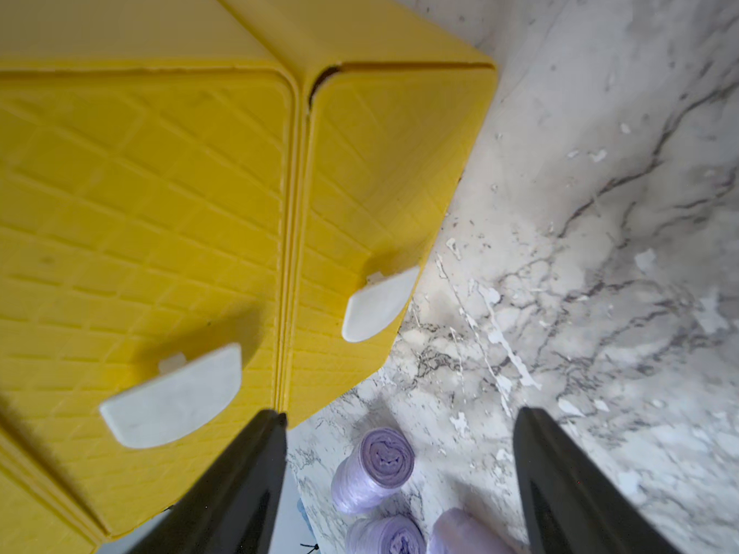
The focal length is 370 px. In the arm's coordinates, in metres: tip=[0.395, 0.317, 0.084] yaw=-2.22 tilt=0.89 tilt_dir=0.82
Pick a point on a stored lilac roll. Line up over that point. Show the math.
Stored lilac roll: at (374, 471)
Where the gripper would land: (546, 318)
Error right in the image: about -0.078 m
Error up in the image: about -0.138 m
Image right, in the arm's axes = (cos(yaw), sin(yaw)) = (cos(-2.22), sin(-2.22)) = (-0.605, -0.797)
Image up, in the arm's axes = (-sin(yaw), cos(yaw)) = (0.797, -0.605)
Move = error right * image right + error up * image up = -0.078 * (-0.605, -0.797) + (-0.138) * (0.797, -0.605) = (-0.063, 0.146) m
Target = tip + move = (0.395, 0.317) + (-0.063, 0.146) = (0.332, 0.463) m
Distance to move = sqrt((-0.063)^2 + 0.146^2) = 0.159 m
Already lined up (within 0.02 m)? 0.159 >= 0.02, so no
